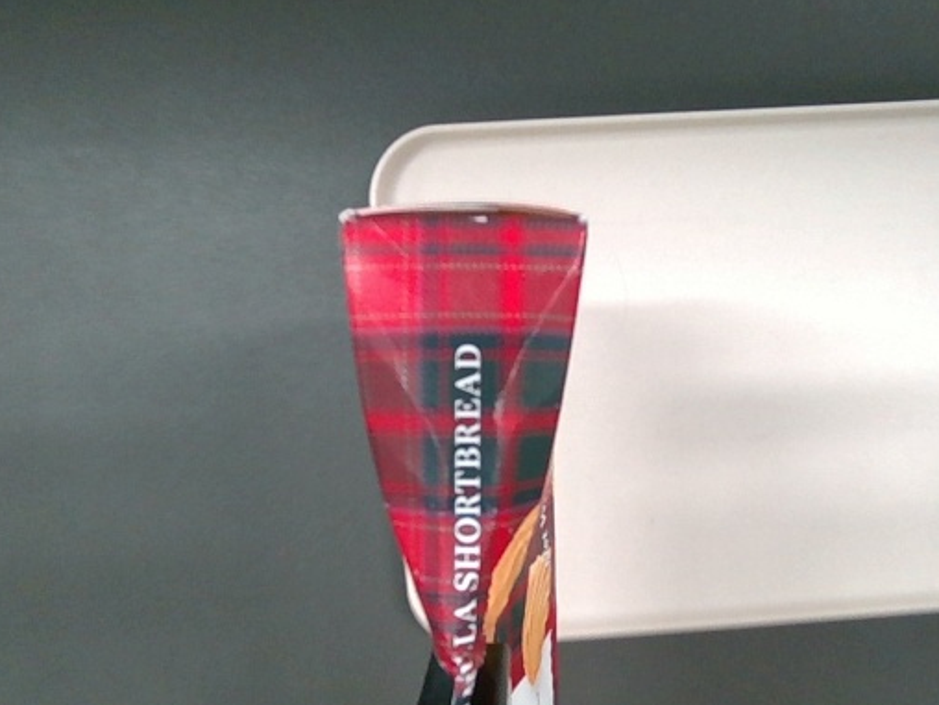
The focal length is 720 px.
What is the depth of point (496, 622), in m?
0.141
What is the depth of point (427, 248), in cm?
11.4
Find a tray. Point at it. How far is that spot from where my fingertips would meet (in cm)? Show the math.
Where the fingertips would meet: at (464, 676), depth ≈ 16.3 cm
Tray: at (830, 417), depth ≈ 37.5 cm
Forward = object depth − fingertip depth = 37.5 − 16.3 = 21.2 cm
Right of the fingertips ≈ 17.6 cm
Down from the fingertips ≈ -6.8 cm
Straight-line distance = √(forward² + right² + down²) = √(21.2² + 17.6² + (-6.8)²) = 28.4 cm
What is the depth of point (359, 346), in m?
0.121
